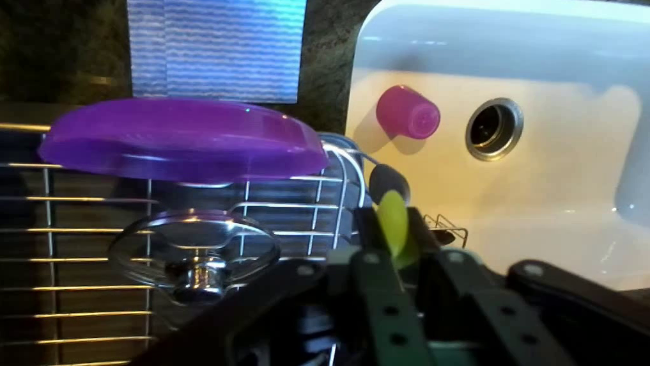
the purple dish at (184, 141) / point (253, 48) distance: 9 inches
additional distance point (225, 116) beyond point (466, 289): 5 inches
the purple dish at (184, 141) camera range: 9 inches
